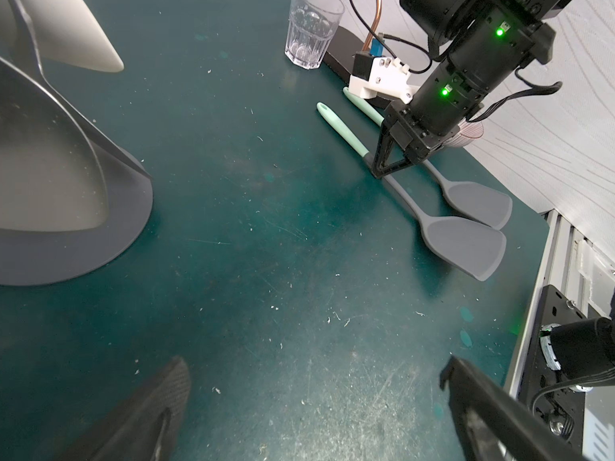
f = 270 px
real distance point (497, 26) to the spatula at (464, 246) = 210 mm
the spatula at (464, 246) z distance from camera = 321 mm
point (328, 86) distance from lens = 444 mm
